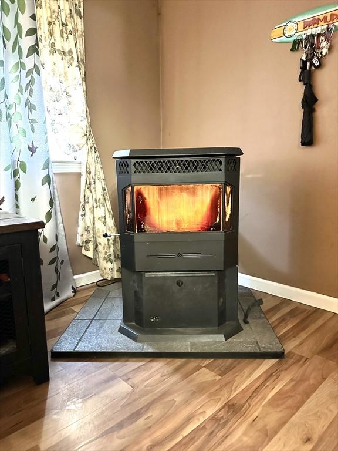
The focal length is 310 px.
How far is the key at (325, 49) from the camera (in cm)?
170.5
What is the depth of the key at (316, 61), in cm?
173.4
